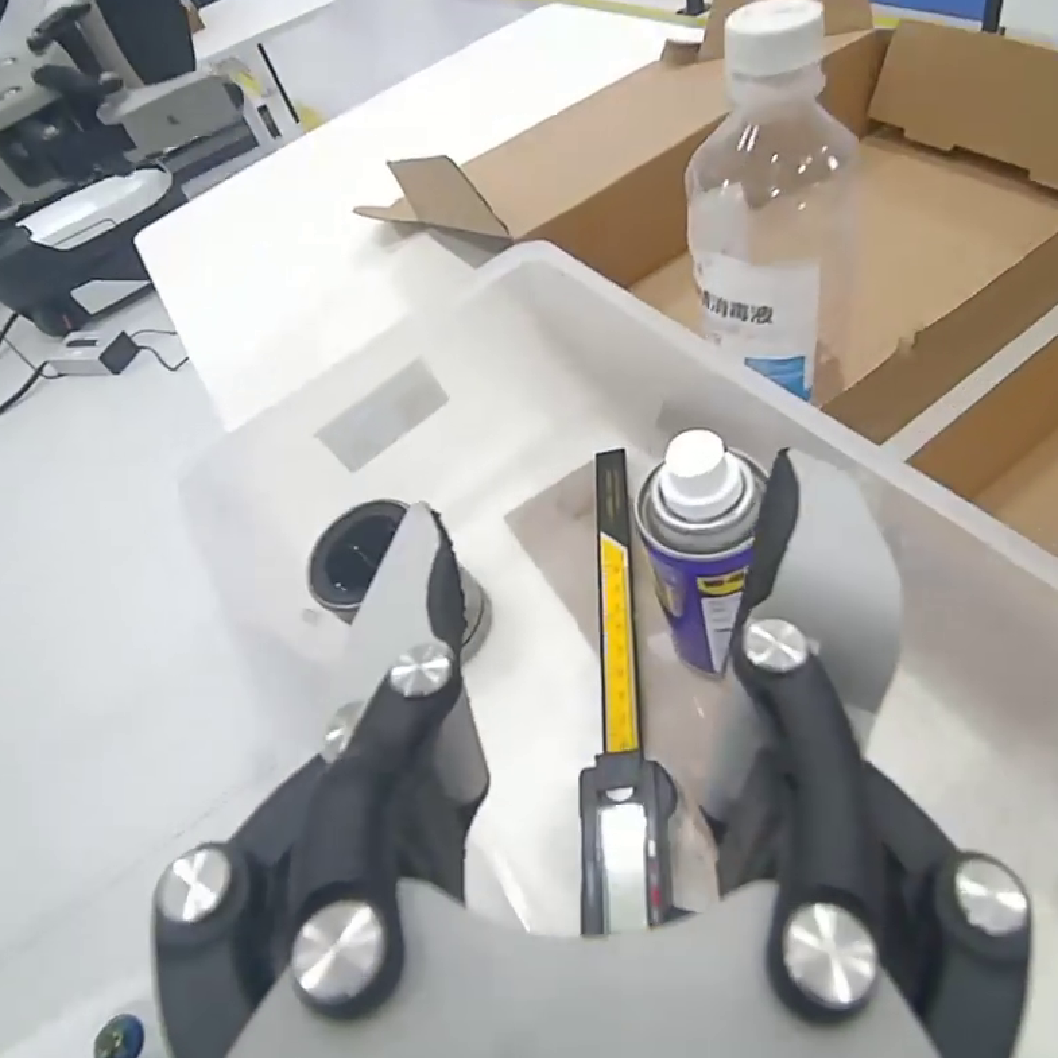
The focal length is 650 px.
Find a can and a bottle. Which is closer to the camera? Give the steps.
Can: at (698, 503), depth ≈ 18.4 cm
Bottle: at (770, 188), depth ≈ 21.6 cm
Depths: 18.4 < 21.6
Closer to the camera: can
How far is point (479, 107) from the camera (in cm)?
67.2
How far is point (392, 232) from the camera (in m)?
0.551
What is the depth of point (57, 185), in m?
0.262
